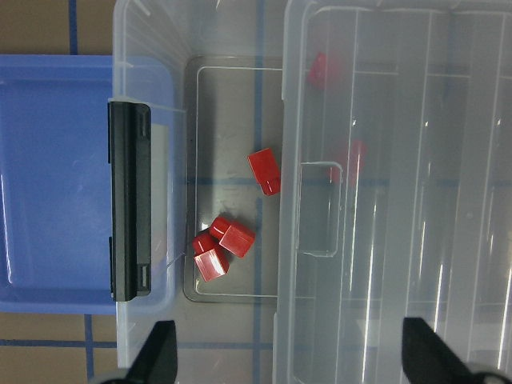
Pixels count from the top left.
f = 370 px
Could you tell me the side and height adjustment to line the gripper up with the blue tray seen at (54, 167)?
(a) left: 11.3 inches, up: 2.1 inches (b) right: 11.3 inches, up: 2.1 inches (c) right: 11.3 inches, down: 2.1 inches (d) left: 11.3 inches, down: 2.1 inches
a
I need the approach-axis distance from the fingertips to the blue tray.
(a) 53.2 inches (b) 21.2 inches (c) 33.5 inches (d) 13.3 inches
d
